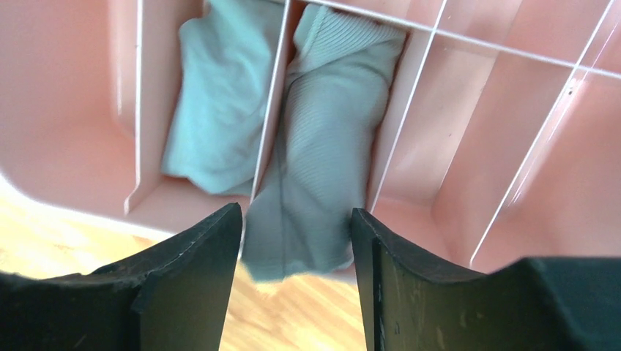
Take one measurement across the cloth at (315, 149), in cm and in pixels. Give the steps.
Real size ≈ 5.1 cm
Edge pixels: (276, 140), (369, 162)
Size in pixels = √((369 - 276)² + (162 - 140)²) = 96 px
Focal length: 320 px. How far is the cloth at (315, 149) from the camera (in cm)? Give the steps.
Depth = focal length × real size / size in pixels = 320 × 5.1 / 96 = 17.0 cm
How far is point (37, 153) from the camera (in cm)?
15.9
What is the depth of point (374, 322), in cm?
9.4
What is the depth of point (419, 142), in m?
0.210
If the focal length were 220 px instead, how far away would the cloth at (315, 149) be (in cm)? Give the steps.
Depth = focal length × real size / size in pixels = 220 × 5.1 / 96 = 11.7 cm
